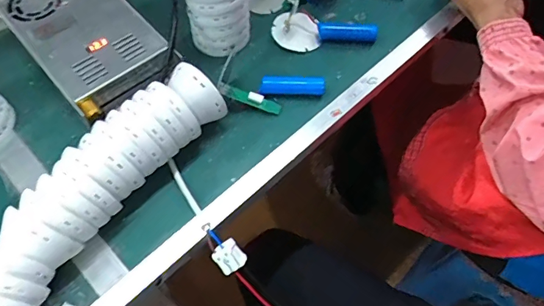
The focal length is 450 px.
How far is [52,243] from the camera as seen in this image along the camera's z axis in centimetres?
35.0

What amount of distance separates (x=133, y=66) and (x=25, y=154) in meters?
0.14

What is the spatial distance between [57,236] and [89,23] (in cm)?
24.0

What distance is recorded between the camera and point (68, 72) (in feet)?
1.46

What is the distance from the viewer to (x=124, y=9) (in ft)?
1.58

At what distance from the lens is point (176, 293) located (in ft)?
3.31

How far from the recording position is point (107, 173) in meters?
0.38

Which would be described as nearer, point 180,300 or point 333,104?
point 333,104

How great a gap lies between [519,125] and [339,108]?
6.93 inches

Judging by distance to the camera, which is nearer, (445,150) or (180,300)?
(445,150)

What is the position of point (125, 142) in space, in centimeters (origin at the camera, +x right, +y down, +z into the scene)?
(-12.6, -0.9, 38.5)

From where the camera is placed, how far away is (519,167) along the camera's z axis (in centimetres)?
42.6

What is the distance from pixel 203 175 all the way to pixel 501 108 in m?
0.31

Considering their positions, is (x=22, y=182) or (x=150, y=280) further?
(x=22, y=182)

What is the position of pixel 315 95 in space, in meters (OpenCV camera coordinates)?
(0.047, -0.062, 0.477)

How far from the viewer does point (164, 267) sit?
39.5cm

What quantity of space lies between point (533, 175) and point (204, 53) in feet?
1.21

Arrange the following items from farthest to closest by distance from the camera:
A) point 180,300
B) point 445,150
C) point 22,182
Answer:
point 180,300 > point 445,150 > point 22,182

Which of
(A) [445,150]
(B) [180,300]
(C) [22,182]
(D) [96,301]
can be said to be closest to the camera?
(D) [96,301]

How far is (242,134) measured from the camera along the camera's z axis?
466 millimetres

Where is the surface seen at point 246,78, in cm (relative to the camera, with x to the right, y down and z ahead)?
(-2.8, -8.2, 49.1)

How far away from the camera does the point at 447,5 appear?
0.55 metres

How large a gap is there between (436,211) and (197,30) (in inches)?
15.63
